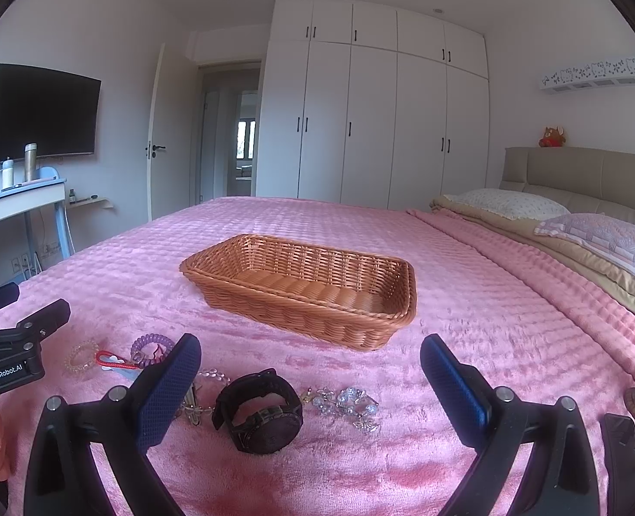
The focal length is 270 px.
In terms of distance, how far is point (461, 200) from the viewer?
1.329 metres

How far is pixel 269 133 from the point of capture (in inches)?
78.63

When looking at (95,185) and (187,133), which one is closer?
(95,185)

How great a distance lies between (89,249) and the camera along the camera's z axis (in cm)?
48.2

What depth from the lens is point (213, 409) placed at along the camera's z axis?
0.178m

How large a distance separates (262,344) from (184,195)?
2.916m

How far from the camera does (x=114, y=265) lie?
411 millimetres

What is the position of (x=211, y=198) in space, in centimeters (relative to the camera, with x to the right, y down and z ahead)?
(-164.7, -93.8, 384.6)

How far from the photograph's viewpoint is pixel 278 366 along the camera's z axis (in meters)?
0.240

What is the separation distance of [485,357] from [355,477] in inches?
8.82

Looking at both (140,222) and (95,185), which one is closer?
(95,185)

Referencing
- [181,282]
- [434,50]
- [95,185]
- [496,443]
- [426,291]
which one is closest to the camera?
[496,443]

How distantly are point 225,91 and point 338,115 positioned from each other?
2.520 meters

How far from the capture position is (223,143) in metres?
3.611

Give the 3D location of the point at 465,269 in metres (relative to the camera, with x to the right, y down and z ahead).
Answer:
(0.356, 0.026, 0.574)

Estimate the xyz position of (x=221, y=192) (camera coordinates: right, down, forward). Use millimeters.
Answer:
(-1472, -1008, 3841)

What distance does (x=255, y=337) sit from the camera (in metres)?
0.282

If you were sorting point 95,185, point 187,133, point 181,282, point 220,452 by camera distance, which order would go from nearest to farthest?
point 220,452
point 181,282
point 95,185
point 187,133

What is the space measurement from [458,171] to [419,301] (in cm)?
216.8

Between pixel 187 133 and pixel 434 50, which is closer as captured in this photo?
pixel 434 50

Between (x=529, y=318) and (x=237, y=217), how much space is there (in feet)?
2.886

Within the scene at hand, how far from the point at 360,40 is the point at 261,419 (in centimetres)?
256.9

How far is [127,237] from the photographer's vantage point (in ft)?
1.988
